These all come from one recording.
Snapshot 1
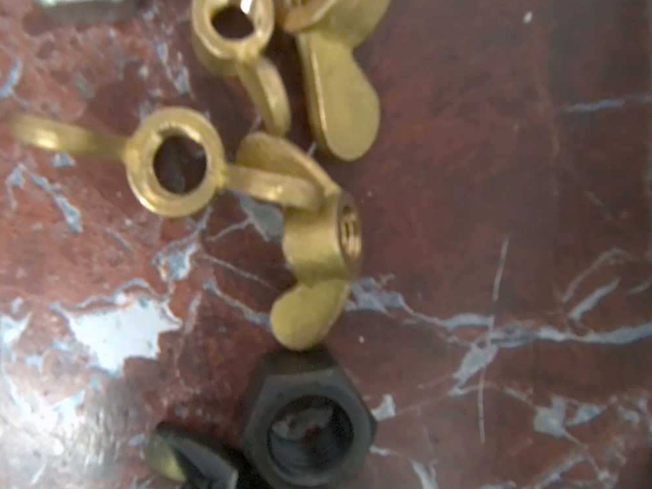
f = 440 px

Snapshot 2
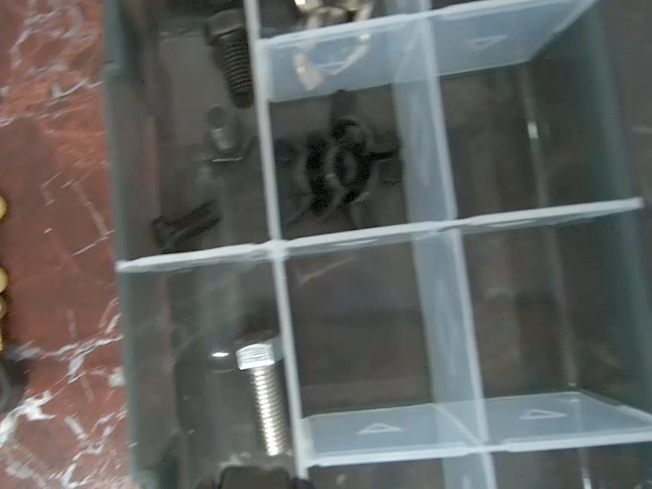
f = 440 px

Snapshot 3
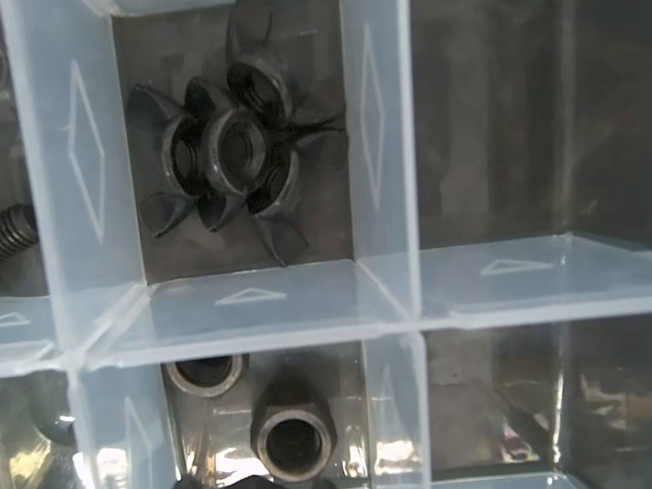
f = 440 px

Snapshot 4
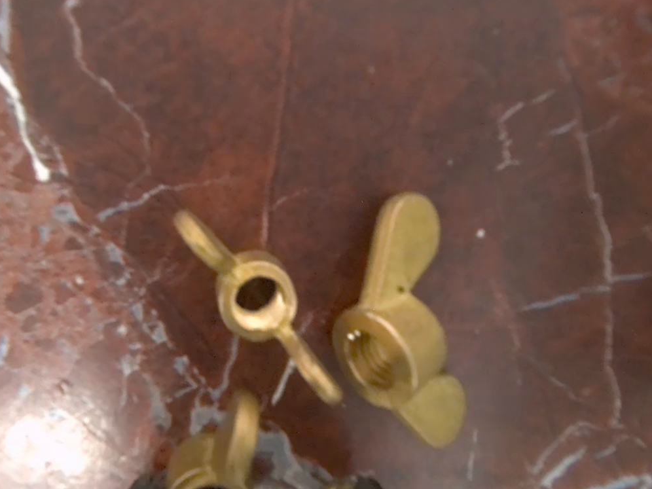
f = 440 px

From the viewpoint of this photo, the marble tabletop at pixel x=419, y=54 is 4 inches away.
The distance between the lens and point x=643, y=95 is 4 inches.
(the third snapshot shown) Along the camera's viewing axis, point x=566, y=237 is 6 inches out.
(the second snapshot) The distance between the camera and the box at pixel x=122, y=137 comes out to 7 inches.
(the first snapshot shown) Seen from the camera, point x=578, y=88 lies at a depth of 4 inches.
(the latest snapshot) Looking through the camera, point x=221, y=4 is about 3 inches away.
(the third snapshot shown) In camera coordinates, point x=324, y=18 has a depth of 5 inches.
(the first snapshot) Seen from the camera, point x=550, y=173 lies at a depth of 4 inches.
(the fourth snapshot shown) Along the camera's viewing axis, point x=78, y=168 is 3 inches out.
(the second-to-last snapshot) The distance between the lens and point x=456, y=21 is 5 inches.
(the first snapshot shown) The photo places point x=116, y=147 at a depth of 3 inches.
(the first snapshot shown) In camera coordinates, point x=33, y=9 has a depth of 3 inches.
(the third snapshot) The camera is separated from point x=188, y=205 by 5 inches.
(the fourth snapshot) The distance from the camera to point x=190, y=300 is 3 inches.
